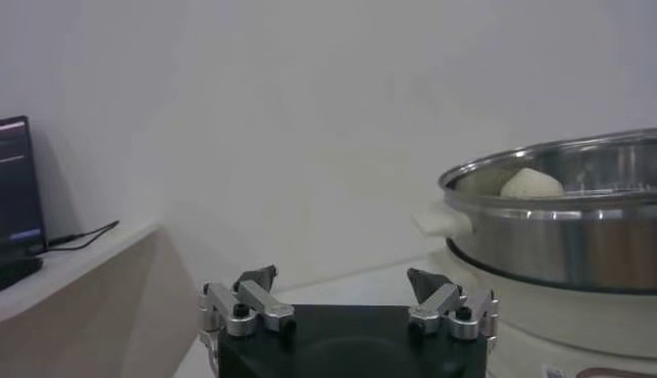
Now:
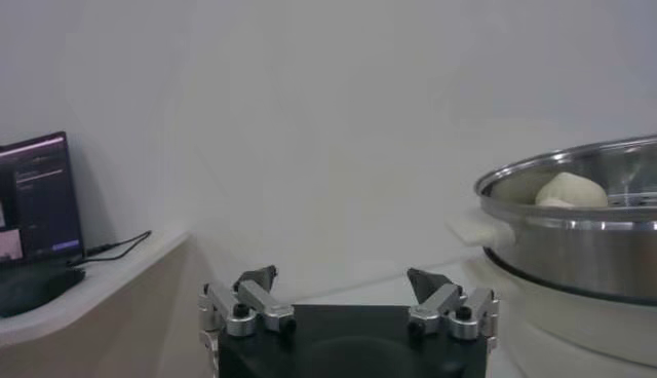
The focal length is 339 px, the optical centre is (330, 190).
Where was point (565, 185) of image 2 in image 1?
[528, 180]
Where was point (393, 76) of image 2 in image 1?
[369, 71]
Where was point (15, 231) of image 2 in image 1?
out of view
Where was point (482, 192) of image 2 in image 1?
[447, 186]
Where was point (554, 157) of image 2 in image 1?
[517, 154]
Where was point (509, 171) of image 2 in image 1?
[474, 166]
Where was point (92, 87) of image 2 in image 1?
[57, 70]
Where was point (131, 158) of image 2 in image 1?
[99, 146]
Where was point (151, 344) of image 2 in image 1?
[117, 338]
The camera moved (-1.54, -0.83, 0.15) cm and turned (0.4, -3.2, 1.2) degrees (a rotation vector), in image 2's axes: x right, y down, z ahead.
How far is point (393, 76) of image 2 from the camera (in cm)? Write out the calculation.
Same point in image 1: (369, 71)
Lens distortion: small
Corrected for the turn = (369, 71) rotated by (-0.4, 3.2, -1.2) degrees = (386, 72)
Shift in x = 386 - 393 = -7 px, too small to triangulate
Depth: about 64.9 cm
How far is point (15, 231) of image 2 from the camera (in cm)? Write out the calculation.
Same point in image 1: out of view, so can't triangulate
Depth: about 64.8 cm
